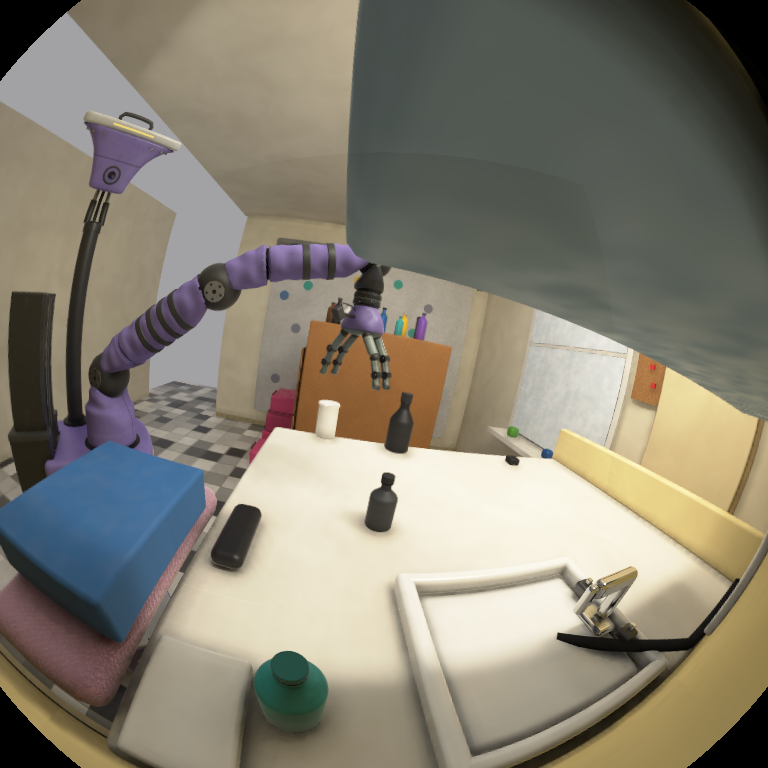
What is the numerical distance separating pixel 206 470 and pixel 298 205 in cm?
267.4

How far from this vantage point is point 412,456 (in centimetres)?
105.3

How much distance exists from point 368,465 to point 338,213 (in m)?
2.78

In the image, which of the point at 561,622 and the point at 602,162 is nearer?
the point at 602,162

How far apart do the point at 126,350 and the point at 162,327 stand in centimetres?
10.9

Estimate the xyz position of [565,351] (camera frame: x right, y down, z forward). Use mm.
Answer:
(1379, -247, 1940)

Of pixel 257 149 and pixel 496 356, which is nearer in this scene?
pixel 257 149

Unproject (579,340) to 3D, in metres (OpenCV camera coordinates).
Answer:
(1.414, -0.315, 1.794)

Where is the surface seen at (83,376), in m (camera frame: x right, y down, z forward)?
(-3.026, -0.076, 1.861)

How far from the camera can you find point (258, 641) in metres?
0.26

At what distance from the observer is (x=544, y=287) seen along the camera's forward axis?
13.1cm

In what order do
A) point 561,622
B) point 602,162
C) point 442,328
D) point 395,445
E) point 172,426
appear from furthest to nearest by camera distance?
point 442,328 → point 172,426 → point 395,445 → point 561,622 → point 602,162

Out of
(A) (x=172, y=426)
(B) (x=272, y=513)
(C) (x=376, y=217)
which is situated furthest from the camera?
(A) (x=172, y=426)

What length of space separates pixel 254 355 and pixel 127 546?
10.799 ft

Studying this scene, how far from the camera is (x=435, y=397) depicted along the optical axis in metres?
2.26

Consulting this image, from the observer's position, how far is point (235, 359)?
10.418 feet

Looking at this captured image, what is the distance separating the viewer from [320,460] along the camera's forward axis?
0.87 metres

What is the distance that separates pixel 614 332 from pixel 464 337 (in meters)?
3.41

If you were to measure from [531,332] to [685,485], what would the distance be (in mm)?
1884

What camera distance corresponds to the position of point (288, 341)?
10.450 ft

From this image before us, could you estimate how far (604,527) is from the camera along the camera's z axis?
0.65 metres

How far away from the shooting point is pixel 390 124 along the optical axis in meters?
0.04

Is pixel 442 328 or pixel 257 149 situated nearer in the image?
pixel 257 149
